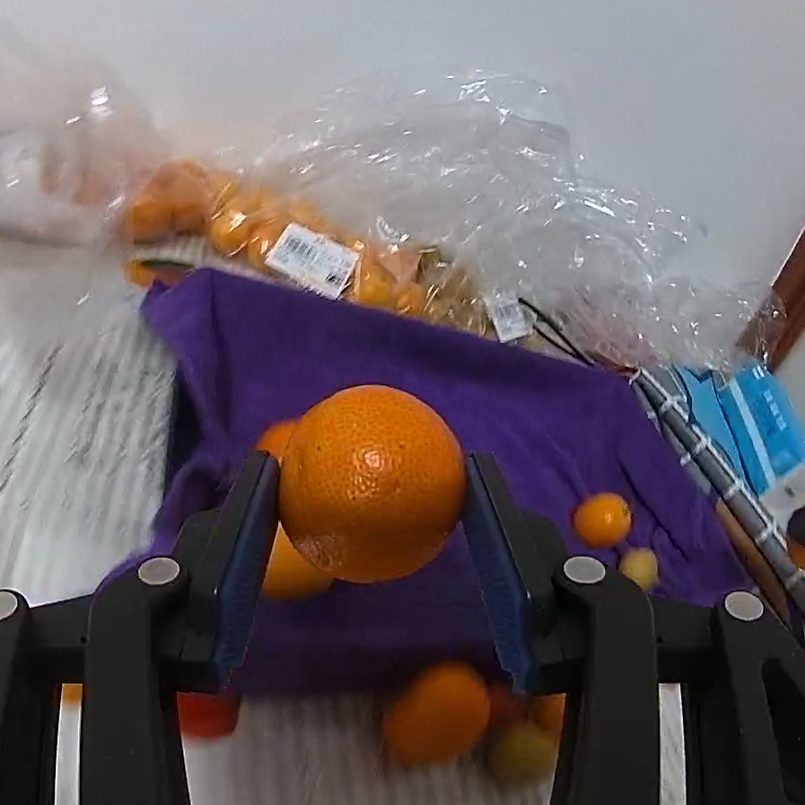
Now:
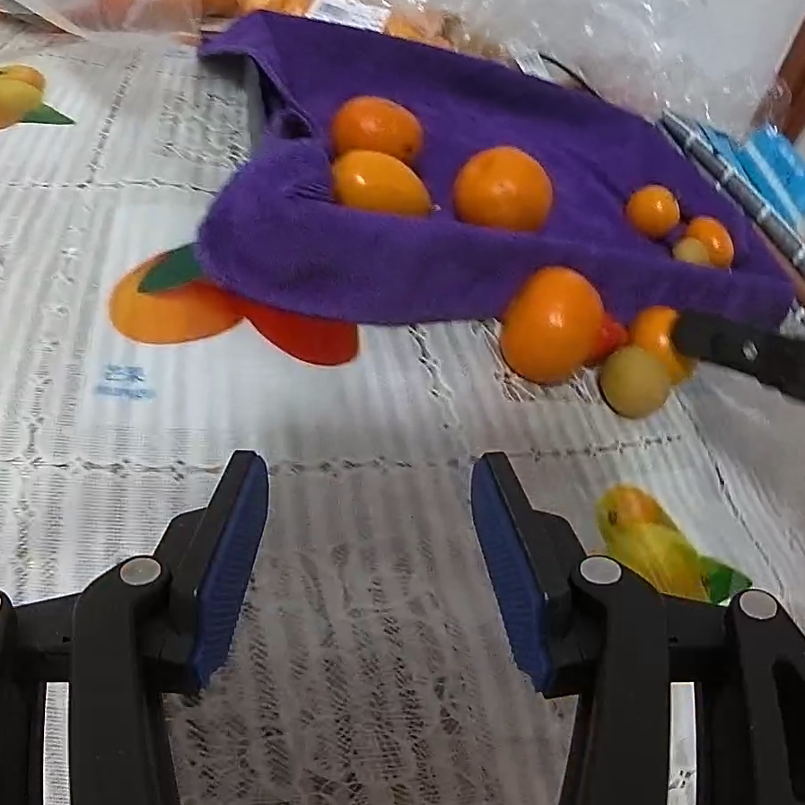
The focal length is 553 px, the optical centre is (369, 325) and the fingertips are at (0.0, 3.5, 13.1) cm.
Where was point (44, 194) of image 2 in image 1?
out of view
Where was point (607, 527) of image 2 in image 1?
out of view
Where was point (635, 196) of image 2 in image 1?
[584, 506]
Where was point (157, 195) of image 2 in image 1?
[63, 521]
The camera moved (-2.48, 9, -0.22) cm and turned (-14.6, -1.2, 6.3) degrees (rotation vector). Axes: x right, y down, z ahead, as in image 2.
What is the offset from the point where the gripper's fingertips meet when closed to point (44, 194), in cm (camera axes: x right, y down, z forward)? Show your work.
Match in image 1: out of view, so can't triangulate
Estimated depth ~ 18.4 cm
Right of the camera ~ -12.7 cm
Down from the camera ~ -5.1 cm
From the fingertips = (right, down, depth) - fingertips = (-12.7, -5.1, 18.4) - (0.0, 3.5, 13.1) = (-12.7, -8.6, 5.3) cm
Between the fingers? no
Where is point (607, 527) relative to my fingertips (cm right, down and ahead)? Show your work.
Match in image 1: out of view, so can't triangulate
Estimated depth ~ 15.9 cm
Right of the camera ~ 7.7 cm
Down from the camera ~ 6.5 cm
From the fingertips = (right, down, depth) - fingertips = (7.7, 6.5, 15.9) - (0.0, 3.5, 13.1) = (7.7, 3.0, 2.8) cm
Between the fingers? no
